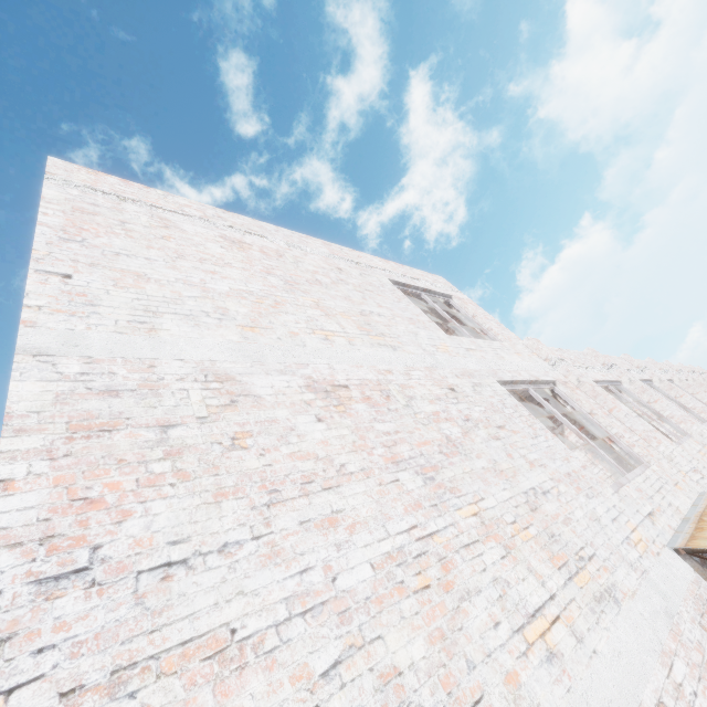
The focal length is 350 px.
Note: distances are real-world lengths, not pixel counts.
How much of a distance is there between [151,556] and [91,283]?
269 cm

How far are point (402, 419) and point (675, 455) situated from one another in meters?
6.41

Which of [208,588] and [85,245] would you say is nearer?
[208,588]

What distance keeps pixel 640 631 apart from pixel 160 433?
161 inches

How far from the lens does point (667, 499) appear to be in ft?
17.4

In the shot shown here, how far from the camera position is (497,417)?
4.95 metres

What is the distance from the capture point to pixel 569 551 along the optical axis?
3.32 meters

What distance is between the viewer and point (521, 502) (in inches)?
142

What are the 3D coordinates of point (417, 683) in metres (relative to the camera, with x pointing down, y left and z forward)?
(1.77, -0.34, 1.89)

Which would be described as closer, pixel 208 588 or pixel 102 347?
pixel 208 588

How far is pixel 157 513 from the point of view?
1.99 metres

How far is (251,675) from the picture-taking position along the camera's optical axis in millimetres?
1619

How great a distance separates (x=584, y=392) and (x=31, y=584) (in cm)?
917

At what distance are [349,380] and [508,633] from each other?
2.50m

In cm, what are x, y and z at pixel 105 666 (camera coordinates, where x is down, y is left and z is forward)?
(128, 101, 144)

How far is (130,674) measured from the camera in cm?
146

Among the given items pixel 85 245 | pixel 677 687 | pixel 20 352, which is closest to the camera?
pixel 20 352

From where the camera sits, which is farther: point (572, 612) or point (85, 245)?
point (85, 245)

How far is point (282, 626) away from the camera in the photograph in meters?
1.82

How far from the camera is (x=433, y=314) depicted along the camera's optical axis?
34.6 feet

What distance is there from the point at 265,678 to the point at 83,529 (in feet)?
3.75

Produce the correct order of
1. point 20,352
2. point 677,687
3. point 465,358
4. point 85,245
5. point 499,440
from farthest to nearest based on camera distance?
point 465,358 → point 499,440 → point 85,245 → point 677,687 → point 20,352

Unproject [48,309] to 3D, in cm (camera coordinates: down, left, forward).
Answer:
(-35, 244, 282)
